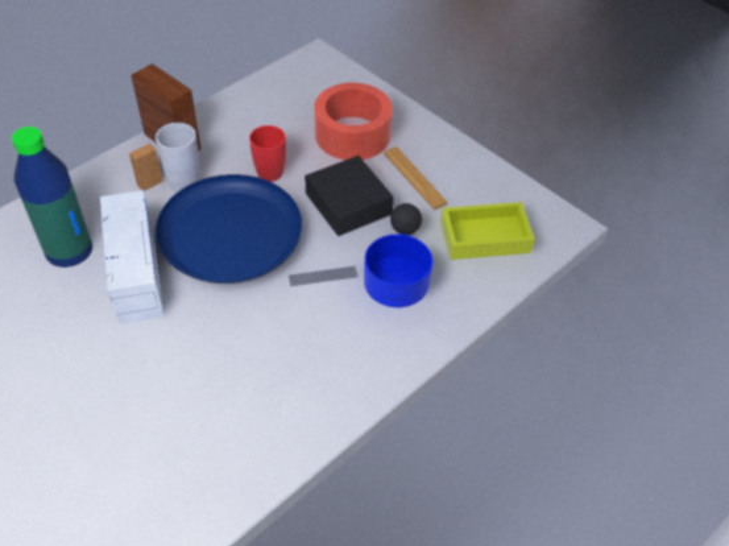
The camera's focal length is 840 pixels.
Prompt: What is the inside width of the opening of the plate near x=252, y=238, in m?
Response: 0.174 m

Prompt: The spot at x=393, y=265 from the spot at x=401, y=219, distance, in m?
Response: 0.058 m

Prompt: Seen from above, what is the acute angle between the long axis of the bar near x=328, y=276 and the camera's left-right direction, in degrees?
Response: 12 deg

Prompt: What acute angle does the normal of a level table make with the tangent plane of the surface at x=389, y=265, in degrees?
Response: 89 deg

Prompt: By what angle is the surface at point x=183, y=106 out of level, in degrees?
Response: 90 deg

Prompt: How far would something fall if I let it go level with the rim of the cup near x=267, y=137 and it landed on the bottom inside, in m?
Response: 0.054 m

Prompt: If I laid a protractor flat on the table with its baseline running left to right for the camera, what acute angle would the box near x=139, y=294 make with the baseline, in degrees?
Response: 76 deg

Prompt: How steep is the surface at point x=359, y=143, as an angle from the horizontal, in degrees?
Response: 90 deg

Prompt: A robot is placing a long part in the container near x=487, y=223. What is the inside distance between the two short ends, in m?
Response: 0.090 m

